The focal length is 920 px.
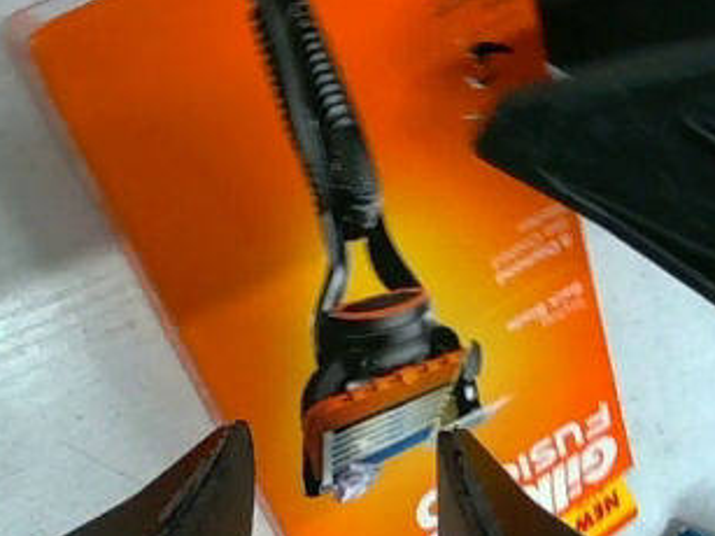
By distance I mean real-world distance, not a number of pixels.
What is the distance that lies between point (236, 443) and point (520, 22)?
0.116 metres

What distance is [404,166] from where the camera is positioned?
0.197 metres

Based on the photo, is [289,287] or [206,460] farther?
[289,287]

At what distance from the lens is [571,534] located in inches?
3.75

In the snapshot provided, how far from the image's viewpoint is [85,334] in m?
0.200

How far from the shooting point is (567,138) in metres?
0.161

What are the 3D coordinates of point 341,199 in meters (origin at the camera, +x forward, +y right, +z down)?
(0.192, -0.003, -0.014)

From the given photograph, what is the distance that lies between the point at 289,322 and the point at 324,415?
0.026m

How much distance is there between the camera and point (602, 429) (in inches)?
10.06

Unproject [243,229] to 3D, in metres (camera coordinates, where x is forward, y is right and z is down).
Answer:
(0.183, -0.022, -0.007)

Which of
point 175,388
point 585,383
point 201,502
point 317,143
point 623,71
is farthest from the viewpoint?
point 585,383

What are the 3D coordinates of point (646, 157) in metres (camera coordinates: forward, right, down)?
(0.160, 0.050, -0.019)

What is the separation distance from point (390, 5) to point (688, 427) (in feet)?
0.664

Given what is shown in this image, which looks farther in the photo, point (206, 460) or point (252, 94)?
point (252, 94)

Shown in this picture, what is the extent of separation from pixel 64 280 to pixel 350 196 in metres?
0.063

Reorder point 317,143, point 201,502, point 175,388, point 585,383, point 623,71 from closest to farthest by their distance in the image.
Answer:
point 201,502 < point 623,71 < point 317,143 < point 175,388 < point 585,383

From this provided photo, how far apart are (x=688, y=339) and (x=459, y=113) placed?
0.476 ft

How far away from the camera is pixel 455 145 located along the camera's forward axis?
0.202 m

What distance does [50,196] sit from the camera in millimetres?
188

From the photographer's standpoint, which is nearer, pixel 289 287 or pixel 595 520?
pixel 289 287

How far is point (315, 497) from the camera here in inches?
8.43

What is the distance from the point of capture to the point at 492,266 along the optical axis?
0.714 feet

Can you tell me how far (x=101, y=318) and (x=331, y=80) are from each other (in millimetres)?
72
